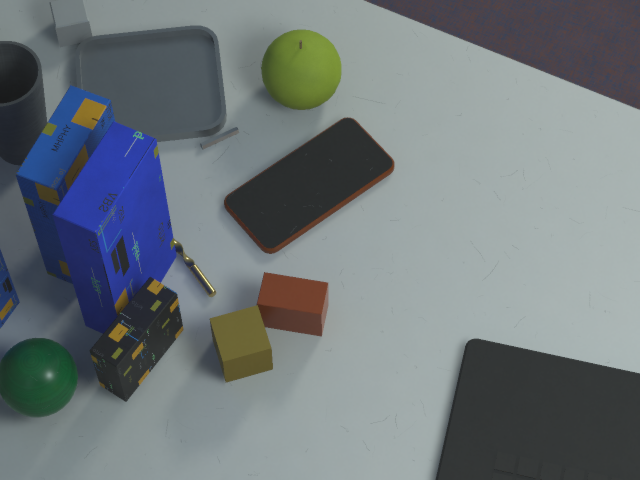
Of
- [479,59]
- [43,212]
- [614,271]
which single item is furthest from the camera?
[479,59]

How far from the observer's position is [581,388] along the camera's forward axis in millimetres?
1382

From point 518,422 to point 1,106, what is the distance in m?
0.517

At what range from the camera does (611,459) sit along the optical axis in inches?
53.19

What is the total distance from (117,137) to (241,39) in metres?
0.319

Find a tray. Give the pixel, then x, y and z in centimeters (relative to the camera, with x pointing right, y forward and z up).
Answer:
(157, 80), at (-15.4, 155.2, 15.1)

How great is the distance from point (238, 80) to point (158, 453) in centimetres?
38.3

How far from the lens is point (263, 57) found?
151.3cm

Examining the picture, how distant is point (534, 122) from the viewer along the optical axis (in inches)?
60.19

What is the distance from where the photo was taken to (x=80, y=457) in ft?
4.488

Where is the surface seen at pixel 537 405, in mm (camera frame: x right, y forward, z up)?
(183, 1375, -139)

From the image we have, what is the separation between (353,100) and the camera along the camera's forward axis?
1542 millimetres

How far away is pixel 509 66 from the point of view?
1560mm

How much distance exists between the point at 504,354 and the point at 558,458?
0.338 ft

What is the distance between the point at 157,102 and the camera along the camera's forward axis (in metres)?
1.539

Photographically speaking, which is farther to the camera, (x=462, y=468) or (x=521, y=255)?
(x=521, y=255)

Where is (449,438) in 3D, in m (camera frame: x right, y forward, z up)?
(0.108, 1.361, -0.165)

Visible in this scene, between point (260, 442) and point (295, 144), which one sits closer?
point (260, 442)
